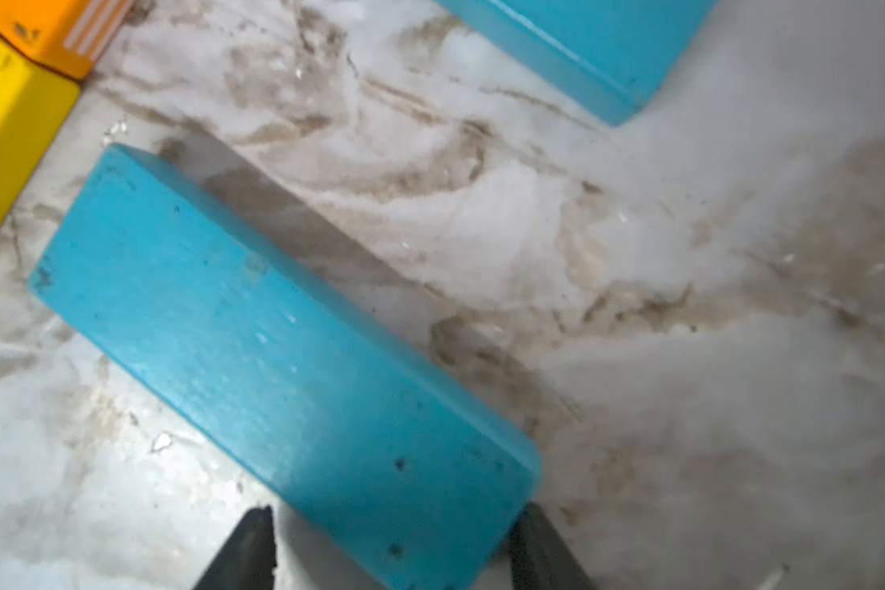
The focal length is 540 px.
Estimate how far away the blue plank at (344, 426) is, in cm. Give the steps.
Real size ≈ 8.8 cm
Opposite edges: (68, 213), (497, 544)
Size in the image = √((497 − 68)² + (544 − 213)²) = 542 px
Depth = focal length × real size ÷ size in the image = 540 × 8.8 ÷ 542 = 8.8 cm
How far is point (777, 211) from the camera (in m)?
0.094
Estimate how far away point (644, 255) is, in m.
0.096
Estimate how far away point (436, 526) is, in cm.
8.5
